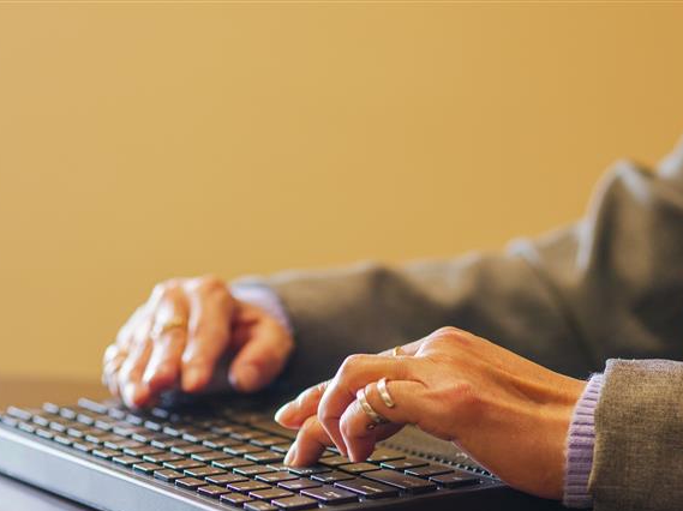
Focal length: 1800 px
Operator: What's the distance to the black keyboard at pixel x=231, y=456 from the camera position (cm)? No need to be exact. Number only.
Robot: 96
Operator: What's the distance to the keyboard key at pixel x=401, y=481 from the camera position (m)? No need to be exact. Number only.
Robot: 0.89
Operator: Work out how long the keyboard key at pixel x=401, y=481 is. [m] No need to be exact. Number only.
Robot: 0.04
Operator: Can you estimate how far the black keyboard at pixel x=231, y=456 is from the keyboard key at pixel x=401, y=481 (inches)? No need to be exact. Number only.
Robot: 5
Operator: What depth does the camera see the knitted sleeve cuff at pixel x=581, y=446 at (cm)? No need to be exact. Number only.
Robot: 90
